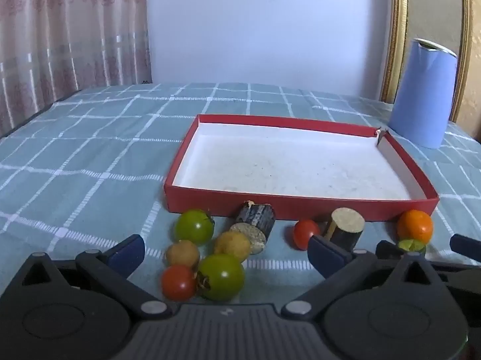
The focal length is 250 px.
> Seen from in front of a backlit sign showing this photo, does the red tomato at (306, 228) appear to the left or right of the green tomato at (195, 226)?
right
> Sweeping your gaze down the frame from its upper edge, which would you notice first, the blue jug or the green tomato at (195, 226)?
the blue jug
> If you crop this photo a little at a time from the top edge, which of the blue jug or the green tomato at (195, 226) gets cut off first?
the blue jug
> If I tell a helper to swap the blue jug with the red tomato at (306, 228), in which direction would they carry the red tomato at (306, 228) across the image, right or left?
right
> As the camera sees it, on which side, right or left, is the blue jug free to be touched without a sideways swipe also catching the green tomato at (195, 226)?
right
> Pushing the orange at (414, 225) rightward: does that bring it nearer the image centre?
no
